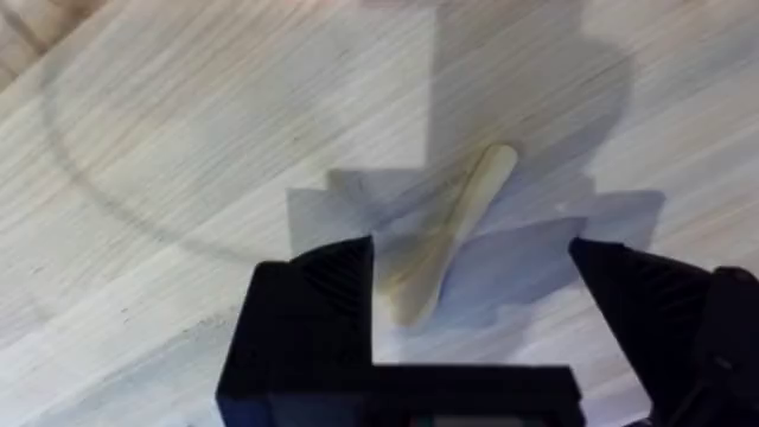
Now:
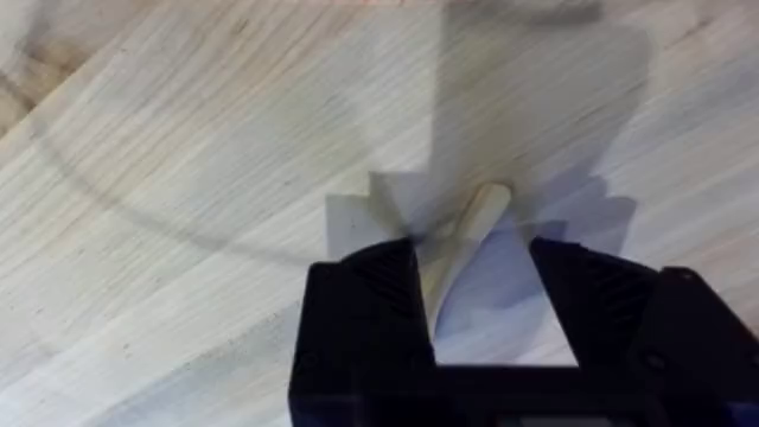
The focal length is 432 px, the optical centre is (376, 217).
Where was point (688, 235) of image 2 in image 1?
[689, 204]
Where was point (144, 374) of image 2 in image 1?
[140, 341]
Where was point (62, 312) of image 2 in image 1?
[61, 272]
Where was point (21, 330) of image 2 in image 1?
[18, 290]
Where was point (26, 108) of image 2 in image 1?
[38, 53]
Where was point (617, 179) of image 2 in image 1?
[623, 144]
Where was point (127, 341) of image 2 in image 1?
[125, 304]
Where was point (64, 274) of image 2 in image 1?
[66, 231]
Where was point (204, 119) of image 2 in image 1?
[217, 69]
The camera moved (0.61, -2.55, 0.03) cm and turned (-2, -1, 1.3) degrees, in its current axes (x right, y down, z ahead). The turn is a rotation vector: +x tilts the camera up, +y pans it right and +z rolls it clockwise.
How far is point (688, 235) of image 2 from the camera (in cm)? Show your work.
Same point in image 1: (689, 204)
Lens distortion: small
Corrected for the turn = (689, 204) rotated by (2, 1, -1.3) degrees = (701, 181)
Parallax in y = 181 - 235 = -54 px
Pixels from centre = 181 - 217 = -36 px
Depth = (focal length * move down - pixels from centre * move ahead) / parallax = (432 * (-2.55) - (-36) * 0.03) / (-54) = (-1101.6 - (-1.08)) / (-54) = -1100.52 / (-54) = 20.4 cm
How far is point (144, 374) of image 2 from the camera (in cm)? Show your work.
Same point in image 1: (140, 341)
Lens distortion: small
Corrected for the turn = (140, 341) rotated by (2, 1, -1.3) degrees = (155, 329)
Parallax in y = 329 - 374 = -45 px
Pixels from centre = 329 - 217 = 112 px
Depth = (focal length * move down - pixels from centre * move ahead) / parallax = (432 * (-2.55) - 112 * 0.03) / (-45) = (-1101.6 - 3.36) / (-45) = -1104.96 / (-45) = 24.6 cm
